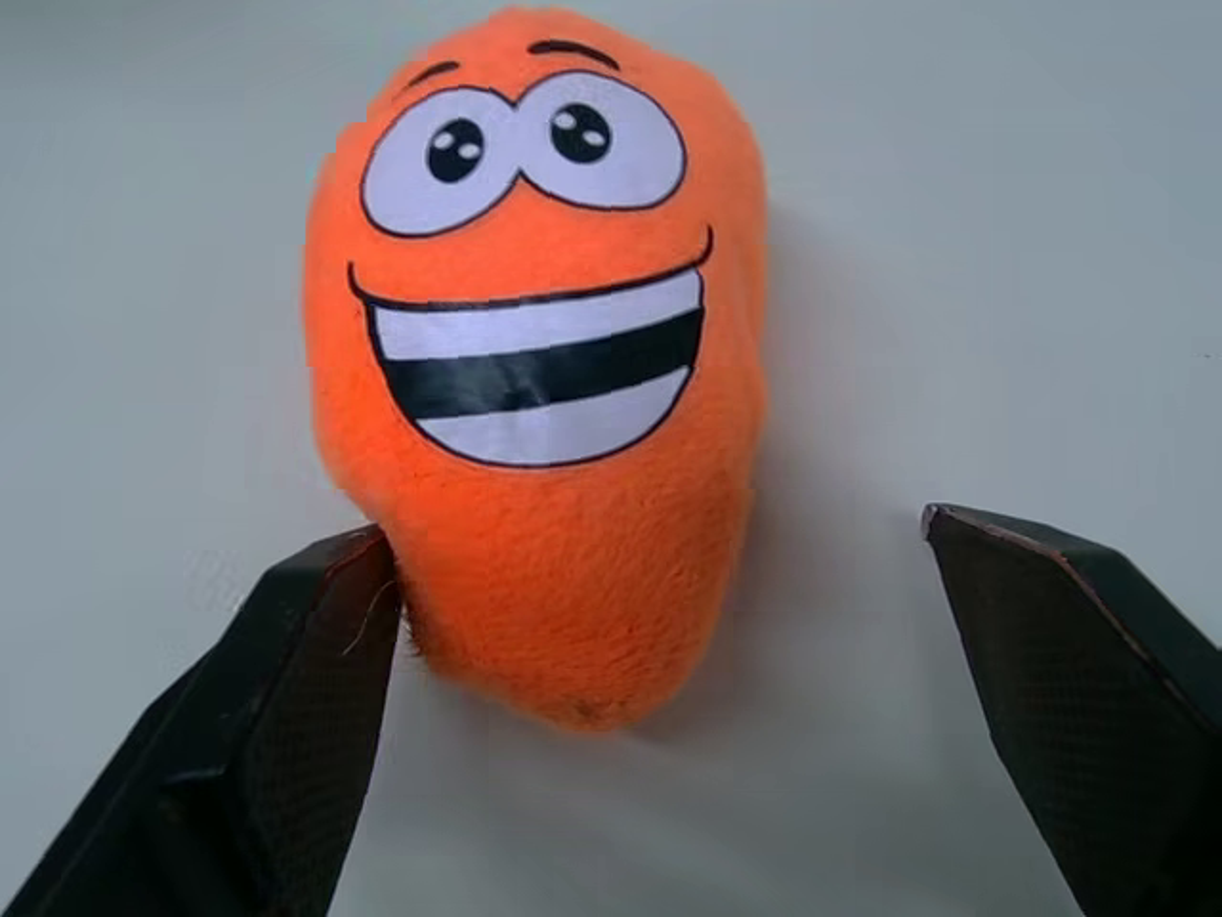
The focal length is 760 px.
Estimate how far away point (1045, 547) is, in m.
0.076
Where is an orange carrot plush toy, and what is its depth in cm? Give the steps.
Location: (537, 268)
Edges: (312, 370), (760, 370)
Apparent span = 760 − 312 = 448 px
Actual span ≈ 5.8 cm
Depth = focal length × actual span / apparent span = 760 × 5.8 / 448 = 9.8 cm
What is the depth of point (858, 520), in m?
0.111
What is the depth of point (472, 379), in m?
0.088
